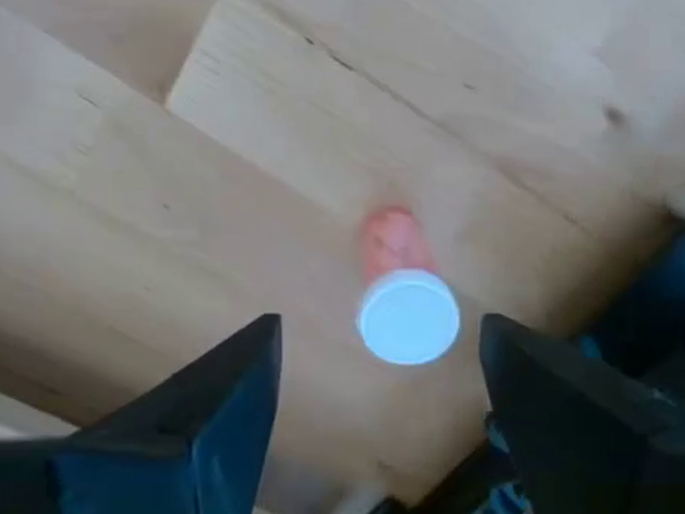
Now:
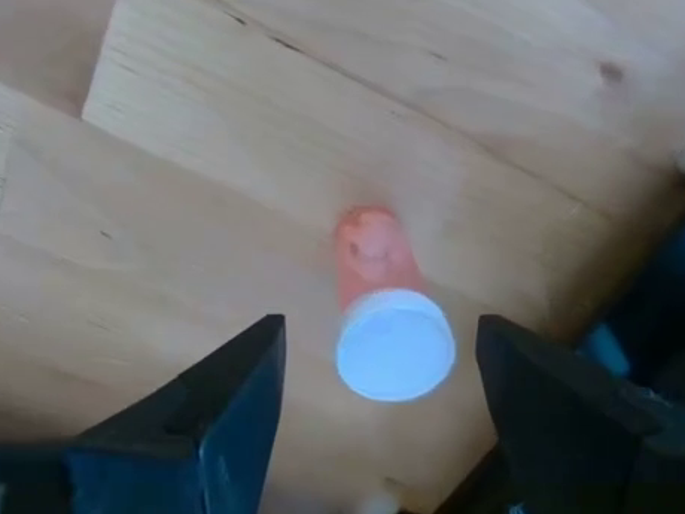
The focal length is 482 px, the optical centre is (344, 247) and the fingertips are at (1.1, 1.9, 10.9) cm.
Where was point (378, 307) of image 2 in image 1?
[397, 282]
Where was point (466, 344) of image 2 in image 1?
[470, 334]
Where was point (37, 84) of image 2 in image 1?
[133, 73]
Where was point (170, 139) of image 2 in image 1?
[236, 132]
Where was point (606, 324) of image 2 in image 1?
[591, 337]
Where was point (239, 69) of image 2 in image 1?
[302, 80]
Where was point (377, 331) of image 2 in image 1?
[395, 304]
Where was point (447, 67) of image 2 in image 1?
[477, 98]
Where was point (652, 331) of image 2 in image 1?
[630, 345]
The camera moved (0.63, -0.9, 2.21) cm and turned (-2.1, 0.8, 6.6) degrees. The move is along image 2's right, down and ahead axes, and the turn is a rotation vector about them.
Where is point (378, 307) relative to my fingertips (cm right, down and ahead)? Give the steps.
In image 1: (397, 282)
Lens distortion: small
With the camera's turn undone = (397, 282) rotated by (2.1, -0.8, -6.6) degrees = (393, 258)
Parallax in y = 258 - 307 = -49 px
Pixels from centre = 258 - 247 = 11 px
Depth = (focal length * move down - pixels from centre * move ahead) / parallax = (482 * (-0.9) - 11 * 2.21) / (-49) = (-433.8 - 24.31) / (-49) = -458.11 / (-49) = 9.3 cm
Right of the camera = (x - centre x) * depth / focal length = (378 - 344) * 9.3 / 482 = 0.7 cm
Down from the camera = (y - centre y) * depth / focal length = (307 - 247) * 9.3 / 482 = 1.2 cm
From the fingertips = (right, down, depth) - fingertips = (0.7, 1.2, 9.3) - (1.1, 1.9, 10.9) = (-0.4, -0.7, -1.6) cm
Between the fingers? maybe
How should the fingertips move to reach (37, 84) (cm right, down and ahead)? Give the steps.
In image 1: (133, 73)
Lens distortion: small
With the camera's turn undone = (133, 73) rotated by (2.1, -0.8, -6.6) degrees = (102, 78)
Parallax in x = 102 - 37 = 65 px
Pixels from centre = 102 - 344 = -242 px
Depth = (focal length * move right - pixels from centre * move ahead) / parallax = (482 * 0.63 - (-242) * 2.21) / 65 = (303.66 - (-534.82)) / 65 = 838.48 / 65 = 12.9 cm
Right of the camera = (x - centre x) * depth / focal length = (37 - 344) * 12.9 / 482 = -8.2 cm
Down from the camera = (y - centre y) * depth / focal length = (84 - 247) * 12.9 / 482 = -4.4 cm
From the fingertips = (right, down, depth) - fingertips = (-8.2, -4.4, 12.9) - (1.1, 1.9, 10.9) = (-9.3, -6.3, 2.0) cm
Between the fingers? no
